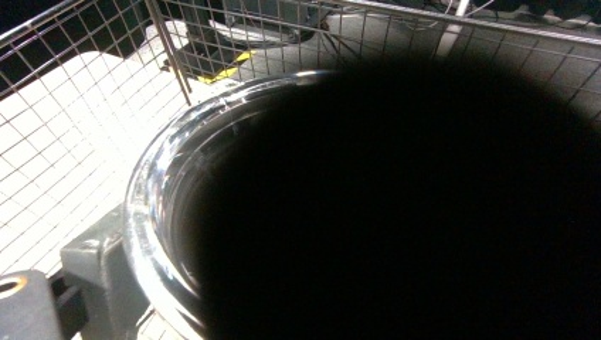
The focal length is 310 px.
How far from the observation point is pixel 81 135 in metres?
0.342

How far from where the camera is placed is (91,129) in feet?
1.137

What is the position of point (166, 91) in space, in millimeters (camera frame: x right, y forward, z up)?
(-168, 386, 98)

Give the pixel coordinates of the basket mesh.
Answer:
[78,91]

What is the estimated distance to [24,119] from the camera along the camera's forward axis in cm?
35.6

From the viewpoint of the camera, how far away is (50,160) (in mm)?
323

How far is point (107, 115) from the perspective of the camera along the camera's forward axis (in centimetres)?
36.1

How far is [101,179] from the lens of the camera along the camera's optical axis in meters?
0.305

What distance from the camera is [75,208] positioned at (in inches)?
11.27

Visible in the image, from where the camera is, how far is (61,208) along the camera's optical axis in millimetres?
287
